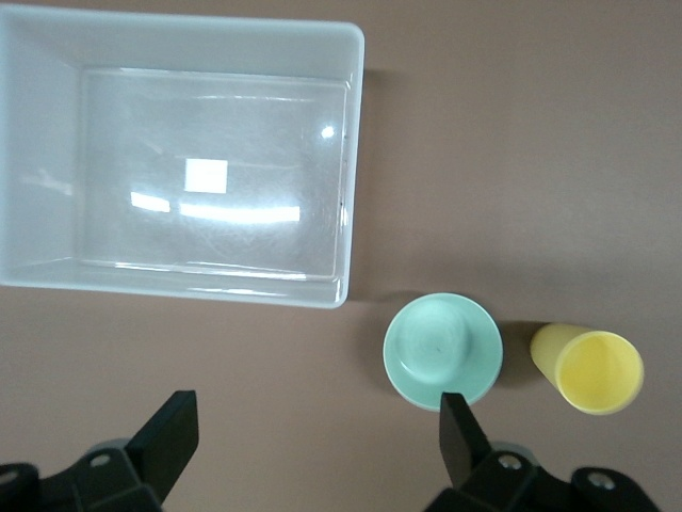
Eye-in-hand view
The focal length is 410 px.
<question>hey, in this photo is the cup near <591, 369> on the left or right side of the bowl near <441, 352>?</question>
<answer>right</answer>
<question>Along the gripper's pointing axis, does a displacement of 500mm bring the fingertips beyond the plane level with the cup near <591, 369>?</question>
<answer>yes</answer>
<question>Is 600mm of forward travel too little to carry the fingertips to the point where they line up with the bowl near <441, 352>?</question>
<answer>no</answer>
